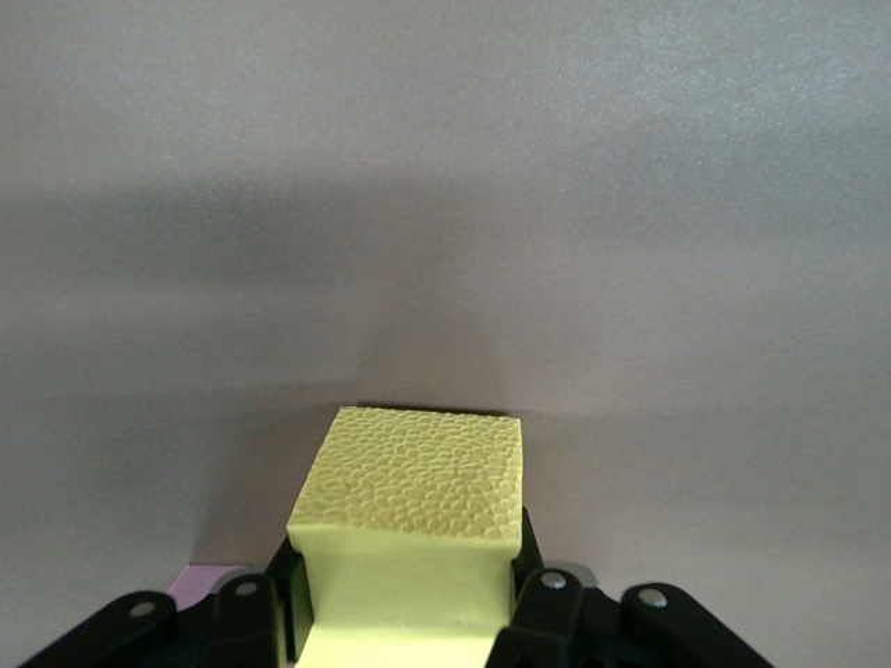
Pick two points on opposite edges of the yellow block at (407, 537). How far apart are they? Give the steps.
Physical size ~ 5.3 cm
Endpoints: (290, 537), (519, 537)
Apparent size = 519 - 290 = 229 px
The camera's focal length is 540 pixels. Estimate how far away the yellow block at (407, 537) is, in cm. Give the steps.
Depth = focal length * physical size / apparent size = 540 * 5.3 / 229 = 12.5 cm
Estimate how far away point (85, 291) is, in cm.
18.1
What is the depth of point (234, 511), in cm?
20.4
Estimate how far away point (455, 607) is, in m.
0.13
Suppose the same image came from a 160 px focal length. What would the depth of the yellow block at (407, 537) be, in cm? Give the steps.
Depth = focal length * physical size / apparent size = 160 * 5.3 / 229 = 3.7 cm
